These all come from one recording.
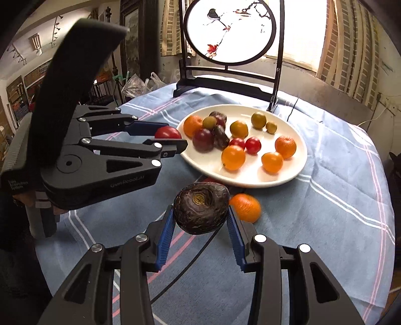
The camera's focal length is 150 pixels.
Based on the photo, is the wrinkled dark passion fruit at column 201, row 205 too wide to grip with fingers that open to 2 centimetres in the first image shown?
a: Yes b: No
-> a
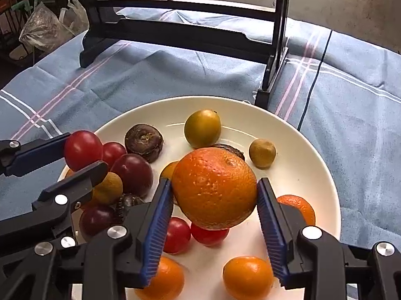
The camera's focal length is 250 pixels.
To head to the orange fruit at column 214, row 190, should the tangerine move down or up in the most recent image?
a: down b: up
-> b
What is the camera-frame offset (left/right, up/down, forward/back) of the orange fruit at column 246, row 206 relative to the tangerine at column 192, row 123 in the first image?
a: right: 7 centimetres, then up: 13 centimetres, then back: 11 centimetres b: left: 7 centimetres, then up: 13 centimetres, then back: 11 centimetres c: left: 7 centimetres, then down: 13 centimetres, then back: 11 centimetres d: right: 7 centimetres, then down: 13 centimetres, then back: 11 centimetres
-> d
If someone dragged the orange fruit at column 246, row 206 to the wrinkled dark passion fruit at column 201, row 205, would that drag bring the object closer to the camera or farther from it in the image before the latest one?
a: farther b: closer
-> b
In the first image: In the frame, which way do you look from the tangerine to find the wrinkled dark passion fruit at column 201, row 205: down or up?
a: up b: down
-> b
